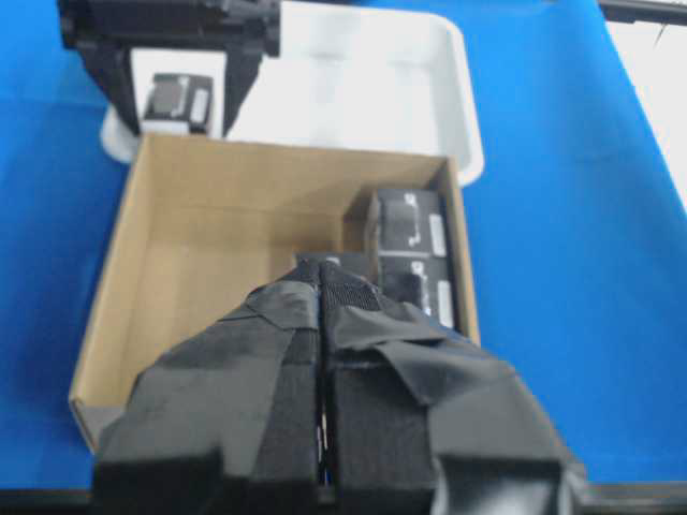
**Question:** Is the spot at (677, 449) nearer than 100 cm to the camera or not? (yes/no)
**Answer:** Yes.

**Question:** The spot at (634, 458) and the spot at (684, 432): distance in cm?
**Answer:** 5 cm.

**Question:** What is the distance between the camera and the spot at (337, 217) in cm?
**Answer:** 54 cm.

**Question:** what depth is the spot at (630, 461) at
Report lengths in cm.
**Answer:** 46 cm.

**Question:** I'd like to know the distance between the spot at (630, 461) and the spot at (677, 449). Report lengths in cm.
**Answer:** 4 cm.

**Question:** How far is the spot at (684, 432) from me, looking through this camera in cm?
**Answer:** 47 cm.

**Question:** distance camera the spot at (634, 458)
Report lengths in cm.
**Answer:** 46 cm.

